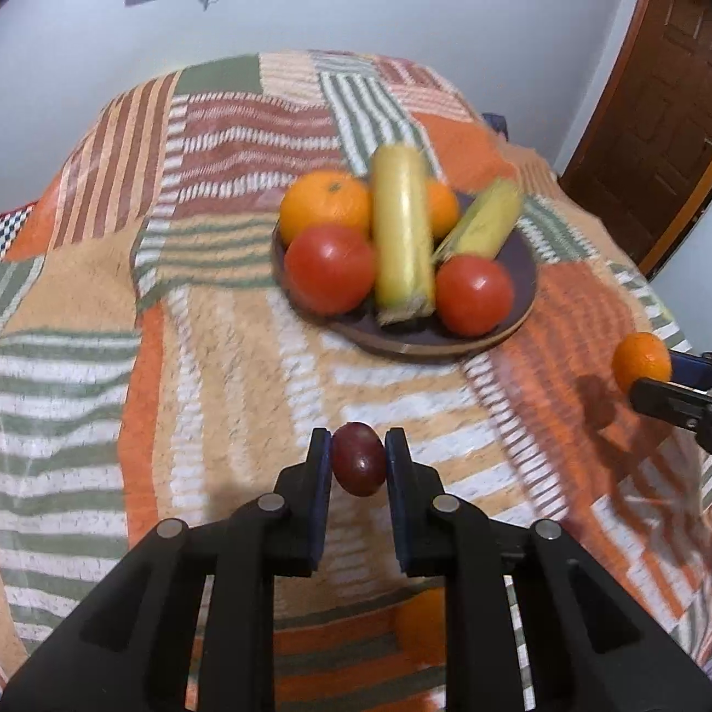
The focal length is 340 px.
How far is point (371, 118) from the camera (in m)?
0.337
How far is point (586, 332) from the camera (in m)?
0.203
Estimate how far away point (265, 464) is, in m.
0.145
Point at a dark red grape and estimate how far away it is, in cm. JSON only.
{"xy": [359, 458], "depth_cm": 10.6}
